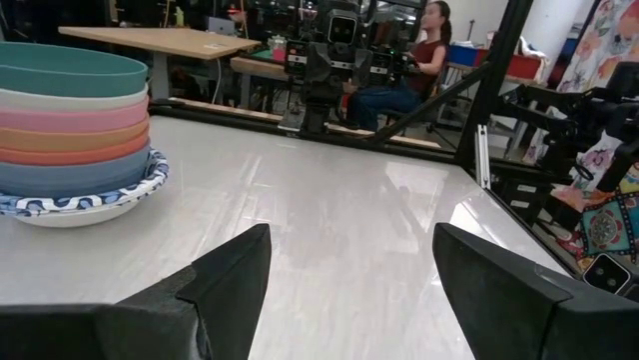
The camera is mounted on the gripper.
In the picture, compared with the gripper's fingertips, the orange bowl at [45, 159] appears higher.
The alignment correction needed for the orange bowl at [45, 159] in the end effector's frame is 267 mm to the left and 25 mm down.
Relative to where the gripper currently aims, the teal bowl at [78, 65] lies 293 mm to the left and 57 mm up.
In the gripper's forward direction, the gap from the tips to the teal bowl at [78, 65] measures 295 mm.
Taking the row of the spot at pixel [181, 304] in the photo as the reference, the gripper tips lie above it.
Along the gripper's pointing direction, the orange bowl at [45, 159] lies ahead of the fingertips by 187 mm.
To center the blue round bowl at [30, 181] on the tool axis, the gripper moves 284 mm to the left and 45 mm down.
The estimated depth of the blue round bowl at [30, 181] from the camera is 299 mm.
